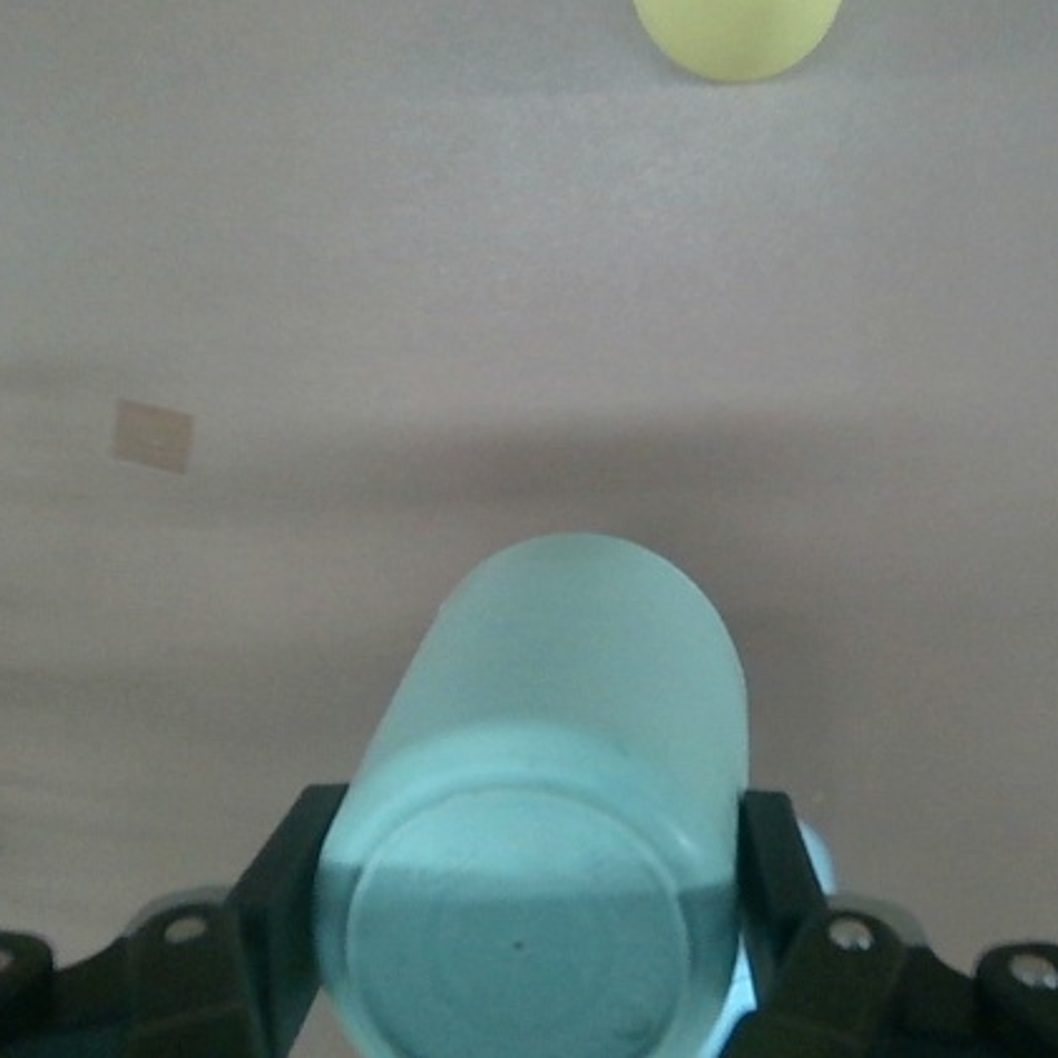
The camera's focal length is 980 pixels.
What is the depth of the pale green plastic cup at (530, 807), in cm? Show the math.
Actual size ≈ 5.3 cm
Opposite edges: (343, 807), (737, 807)
Apparent size = 737 − 343 = 394 px
Depth = focal length × actual size / apparent size = 980 × 5.3 / 394 = 13.2 cm
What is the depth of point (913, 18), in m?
0.342
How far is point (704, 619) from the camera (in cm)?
18.7
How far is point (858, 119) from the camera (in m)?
0.349
